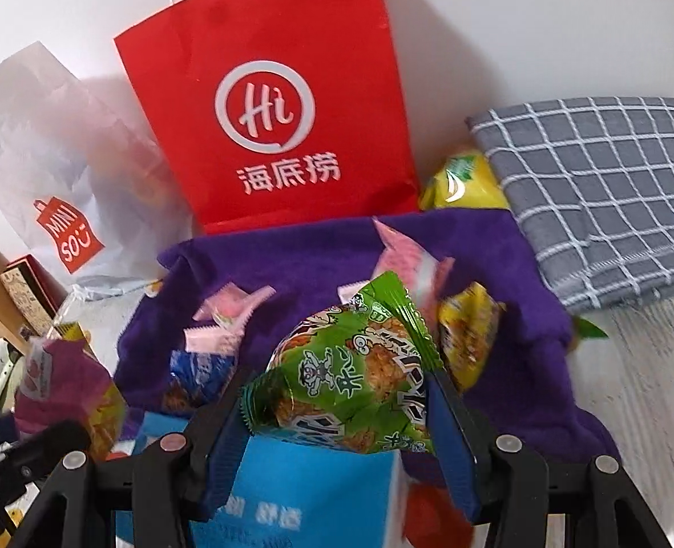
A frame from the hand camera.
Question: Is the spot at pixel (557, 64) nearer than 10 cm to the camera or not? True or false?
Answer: False.

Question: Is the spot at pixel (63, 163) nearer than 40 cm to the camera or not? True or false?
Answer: True.

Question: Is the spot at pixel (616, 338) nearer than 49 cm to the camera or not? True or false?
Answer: True.

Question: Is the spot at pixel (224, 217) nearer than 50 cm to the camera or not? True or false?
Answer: True.

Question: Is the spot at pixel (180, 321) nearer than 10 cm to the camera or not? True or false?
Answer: False.

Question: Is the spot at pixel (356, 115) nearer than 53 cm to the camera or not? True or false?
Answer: True.

